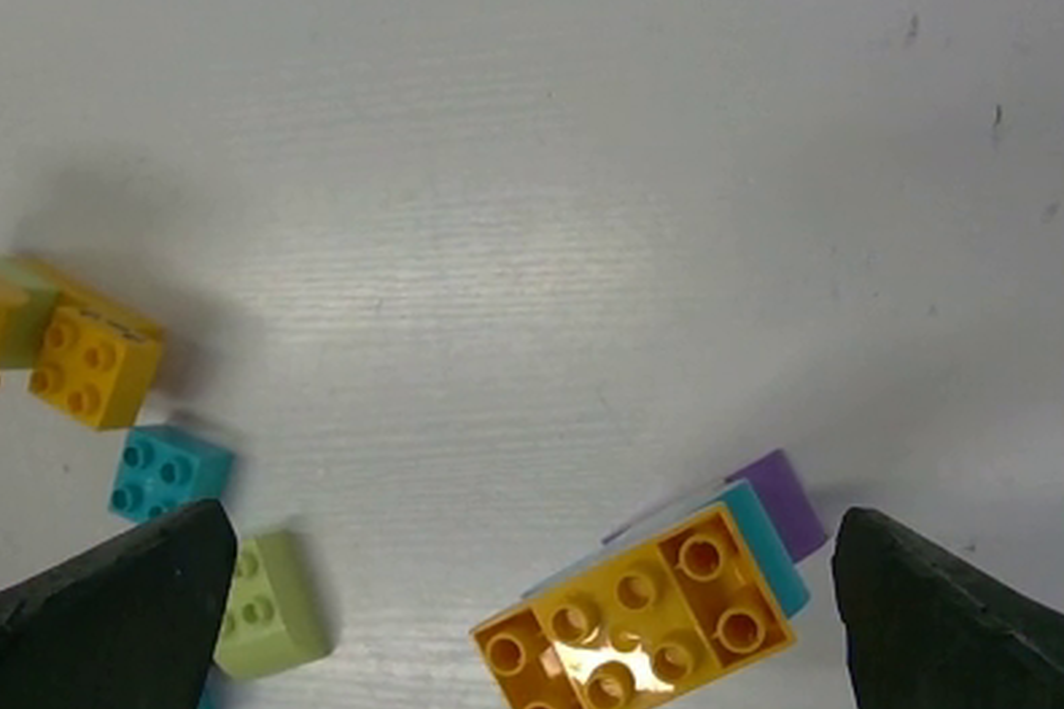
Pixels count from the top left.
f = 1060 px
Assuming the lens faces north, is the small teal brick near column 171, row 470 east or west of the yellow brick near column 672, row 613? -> west
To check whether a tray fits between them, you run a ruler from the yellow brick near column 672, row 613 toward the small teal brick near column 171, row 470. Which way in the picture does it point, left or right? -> left
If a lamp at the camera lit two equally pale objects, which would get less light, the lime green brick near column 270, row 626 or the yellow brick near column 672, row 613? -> the lime green brick
